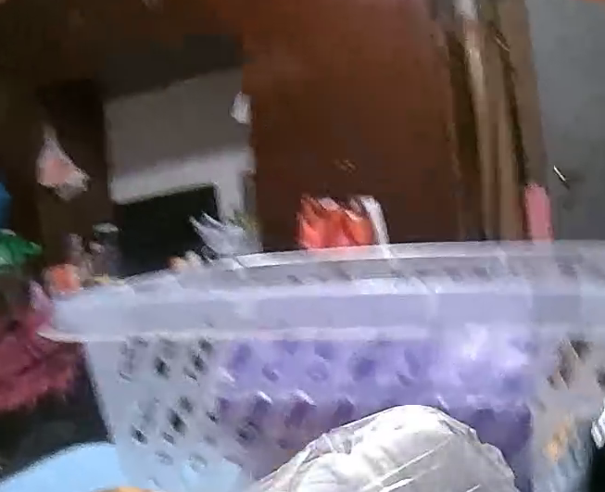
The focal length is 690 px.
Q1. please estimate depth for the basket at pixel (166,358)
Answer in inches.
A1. 10.7 in.

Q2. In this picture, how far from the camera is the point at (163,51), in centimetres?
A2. 290.5 cm.

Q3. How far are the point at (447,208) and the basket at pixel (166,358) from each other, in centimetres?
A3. 225.7 cm.

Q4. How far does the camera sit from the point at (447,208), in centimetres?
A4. 244.9 cm.

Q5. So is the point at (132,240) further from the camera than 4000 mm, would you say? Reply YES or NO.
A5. NO.

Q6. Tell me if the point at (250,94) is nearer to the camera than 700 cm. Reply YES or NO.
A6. YES.

